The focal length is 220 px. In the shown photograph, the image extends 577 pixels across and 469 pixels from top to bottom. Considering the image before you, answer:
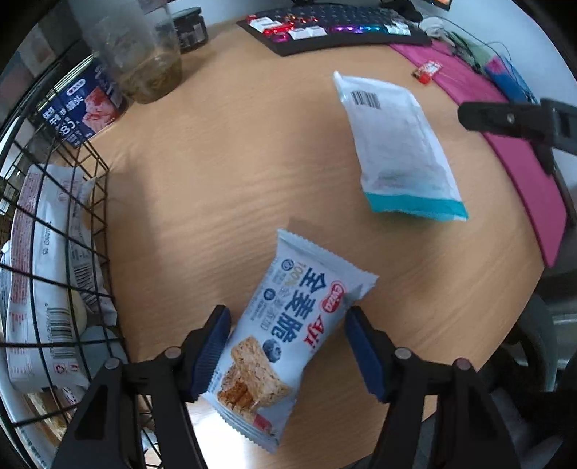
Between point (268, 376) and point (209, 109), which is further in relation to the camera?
point (209, 109)

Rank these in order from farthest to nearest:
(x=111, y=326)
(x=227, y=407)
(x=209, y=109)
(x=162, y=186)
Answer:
(x=209, y=109) → (x=162, y=186) → (x=111, y=326) → (x=227, y=407)

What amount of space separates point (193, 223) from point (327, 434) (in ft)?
0.54

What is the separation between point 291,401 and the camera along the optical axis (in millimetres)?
82

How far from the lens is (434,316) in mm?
119

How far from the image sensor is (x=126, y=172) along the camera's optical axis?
151 millimetres

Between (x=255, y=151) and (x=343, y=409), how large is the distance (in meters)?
0.18

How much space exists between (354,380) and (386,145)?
161 millimetres

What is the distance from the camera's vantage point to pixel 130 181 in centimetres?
14.8

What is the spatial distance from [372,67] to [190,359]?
304mm

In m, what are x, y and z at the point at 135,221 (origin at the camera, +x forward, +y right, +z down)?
(0.138, -0.114, -0.011)

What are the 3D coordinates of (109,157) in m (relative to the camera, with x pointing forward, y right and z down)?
(0.158, -0.175, -0.079)

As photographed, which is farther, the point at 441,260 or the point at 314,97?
the point at 314,97

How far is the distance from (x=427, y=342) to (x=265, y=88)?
24.3 cm

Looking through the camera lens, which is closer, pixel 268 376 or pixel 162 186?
pixel 268 376

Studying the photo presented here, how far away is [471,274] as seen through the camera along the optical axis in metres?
0.13

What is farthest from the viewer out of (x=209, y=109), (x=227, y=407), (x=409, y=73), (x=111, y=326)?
(x=409, y=73)

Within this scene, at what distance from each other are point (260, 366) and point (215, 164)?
0.437ft

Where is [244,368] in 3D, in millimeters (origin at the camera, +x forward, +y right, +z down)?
(87, -20, 61)

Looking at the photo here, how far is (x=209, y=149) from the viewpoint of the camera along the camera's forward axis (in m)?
0.15

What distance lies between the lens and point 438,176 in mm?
146

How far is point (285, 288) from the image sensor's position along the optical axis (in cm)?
9.3

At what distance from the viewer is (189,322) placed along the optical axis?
11.9 cm
